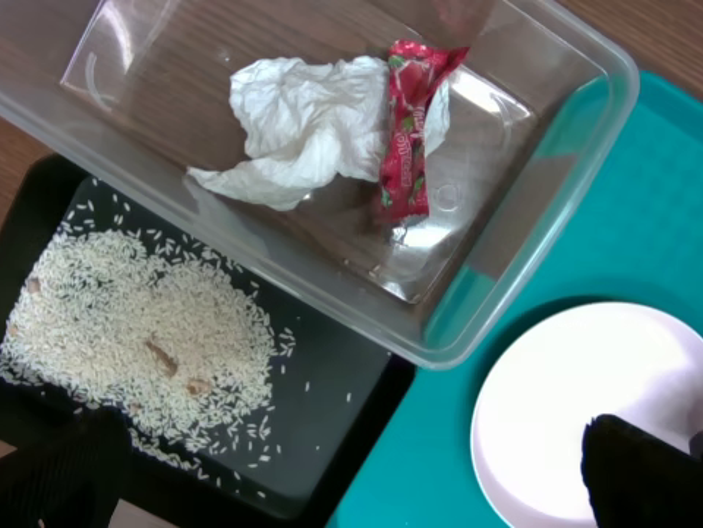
<question>Is point (421, 455) out past 30 inches from the camera? Answer yes or no.</question>
<answer>No.</answer>
<question>Give the depth of point (71, 308) relative to the camera. [inches]</question>
<answer>~13.1 inches.</answer>
<question>Work out how far point (295, 361) is from the camera's viewpoint. [inches]</question>
<answer>~13.4 inches.</answer>
<question>What's the 3D distance point (413, 382) to point (71, 308)? [inches]</question>
<answer>~9.7 inches.</answer>
<question>Point (72, 402) is how far from the camera? [inches]</question>
<answer>~13.5 inches.</answer>
<question>I'd like the distance from the camera to point (176, 473). [inches]</question>
<answer>~13.8 inches.</answer>
<question>Estimate the true distance between point (72, 402) and point (295, 361). [inches]</question>
<answer>~6.4 inches.</answer>
